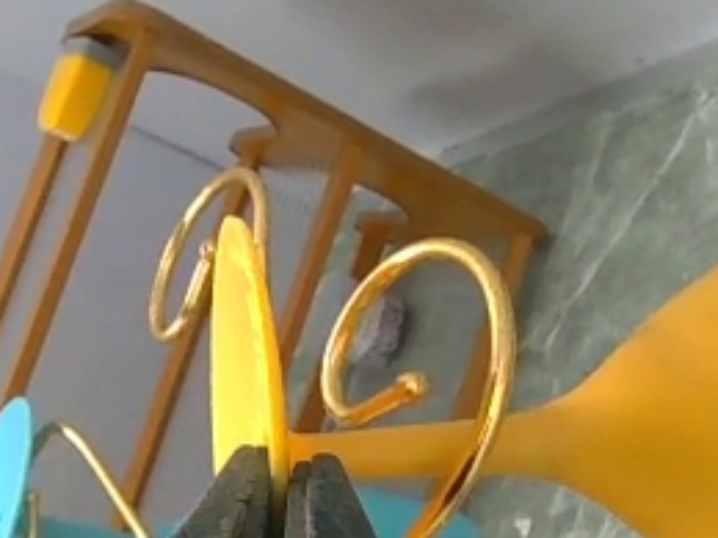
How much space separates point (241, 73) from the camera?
22.74 inches

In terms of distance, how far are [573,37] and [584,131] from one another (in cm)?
6.0

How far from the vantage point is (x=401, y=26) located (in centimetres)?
71.6

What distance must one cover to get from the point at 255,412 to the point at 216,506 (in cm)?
4.0

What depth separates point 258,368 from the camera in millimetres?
160

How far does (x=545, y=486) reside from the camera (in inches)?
24.33

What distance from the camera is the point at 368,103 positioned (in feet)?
2.66

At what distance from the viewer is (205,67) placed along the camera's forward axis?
0.57m

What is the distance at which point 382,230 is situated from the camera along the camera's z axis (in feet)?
2.64

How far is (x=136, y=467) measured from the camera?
0.68 metres

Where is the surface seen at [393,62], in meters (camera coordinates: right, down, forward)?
(0.023, -0.141, 0.760)

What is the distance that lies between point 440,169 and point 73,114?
0.692 feet

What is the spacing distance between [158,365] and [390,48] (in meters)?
0.33

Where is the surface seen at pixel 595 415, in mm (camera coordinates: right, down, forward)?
(39, 24, 180)

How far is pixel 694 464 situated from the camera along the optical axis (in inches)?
6.66

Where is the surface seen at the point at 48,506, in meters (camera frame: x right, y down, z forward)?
(-0.238, 0.182, 0.817)

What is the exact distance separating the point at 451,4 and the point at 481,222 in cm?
13.6
